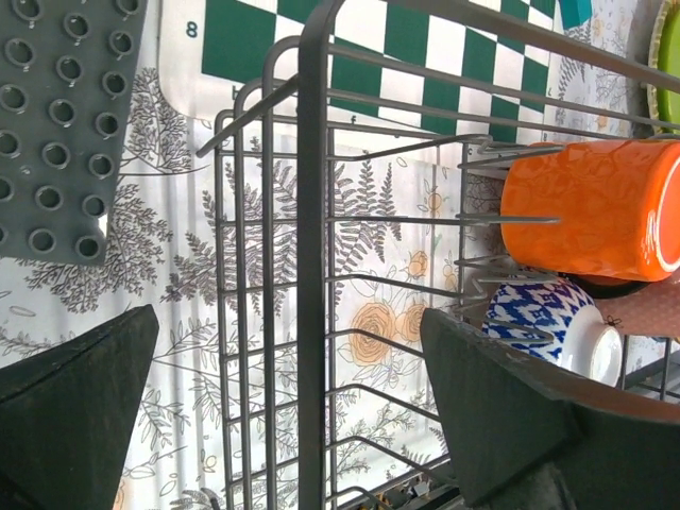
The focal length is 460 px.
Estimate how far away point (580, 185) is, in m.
0.269
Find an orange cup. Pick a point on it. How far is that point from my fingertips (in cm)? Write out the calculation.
Where the fingertips would meet: pixel (284, 317), depth ≈ 14.9 cm
Orange cup: pixel (618, 186), depth ≈ 25.4 cm
Ahead = object depth - fingertip depth = 25.4 - 14.9 = 10.5 cm
Right of the fingertips ≈ 18.6 cm
Down from the fingertips ≈ -6.0 cm
Total distance = √(ahead² + right² + down²) = √(10.5² + 18.6² + (-6.0)²) = 22.2 cm
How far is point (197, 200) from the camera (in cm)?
21.2
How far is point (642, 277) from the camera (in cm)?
26.6
